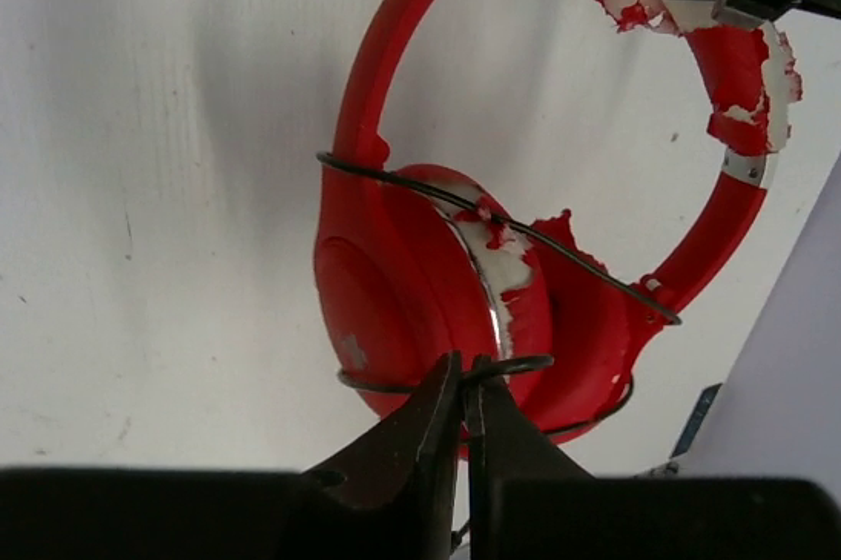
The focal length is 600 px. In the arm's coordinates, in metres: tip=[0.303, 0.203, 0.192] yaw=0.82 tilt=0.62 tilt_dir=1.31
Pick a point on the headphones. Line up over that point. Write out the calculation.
Headphones: pixel (427, 273)
Where the gripper would land: (421, 310)
Error right in the image ~ 0.006 m
Error up in the image ~ 0.007 m
Image right, in the arm's axes = (cos(yaw), sin(yaw)) = (cos(0.82), sin(0.82)) = (0.682, 0.731)
Image up, in the arm's axes = (-sin(yaw), cos(yaw)) = (-0.731, 0.682)
Move = error right * image right + error up * image up = 0.006 * (0.682, 0.731) + 0.007 * (-0.731, 0.682) = (-0.001, 0.009) m
Target = tip + move = (0.303, 0.203) + (-0.001, 0.009) = (0.302, 0.212) m
Length of the move = sqrt((-0.001)**2 + 0.009**2) = 0.009 m
Already lined up (within 0.02 m)? 0.009 < 0.02, so yes
